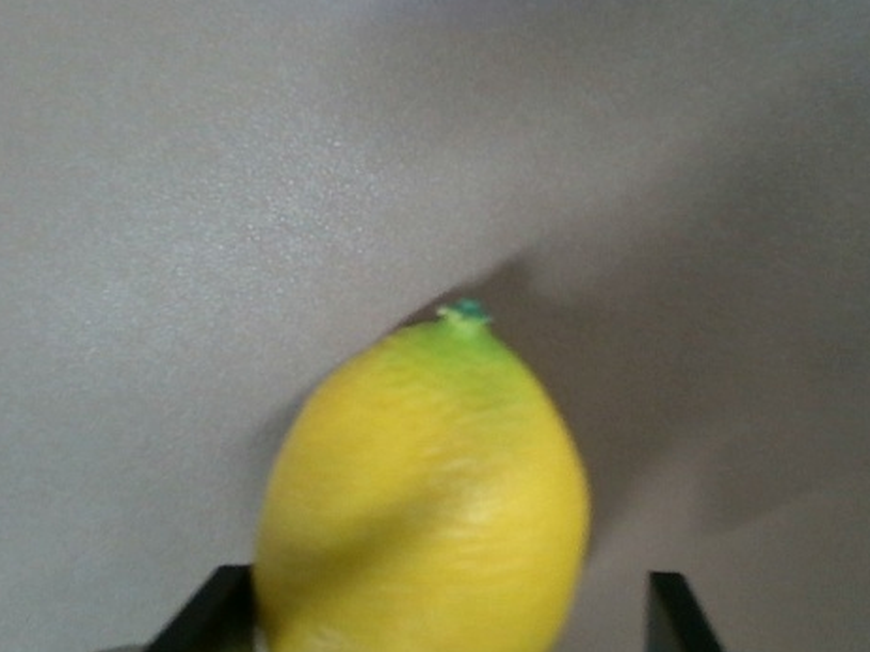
**Please give the horizontal and the vertical move that line up the jaws with the lemon at (426, 536). Use cm. Reply in plain English.**
0.2 cm to the left and 3.1 cm up, then it's aligned.

